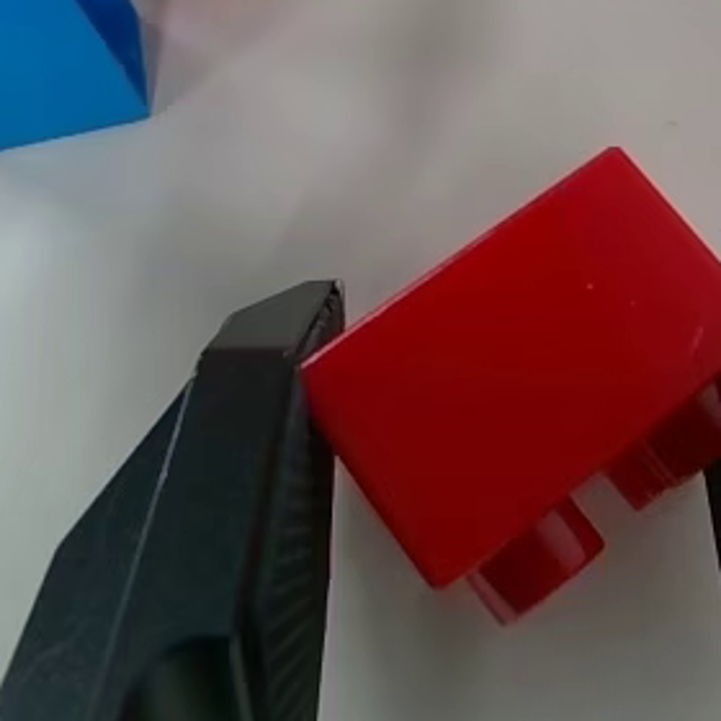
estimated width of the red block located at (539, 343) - 32 mm
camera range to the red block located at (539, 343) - 76 mm
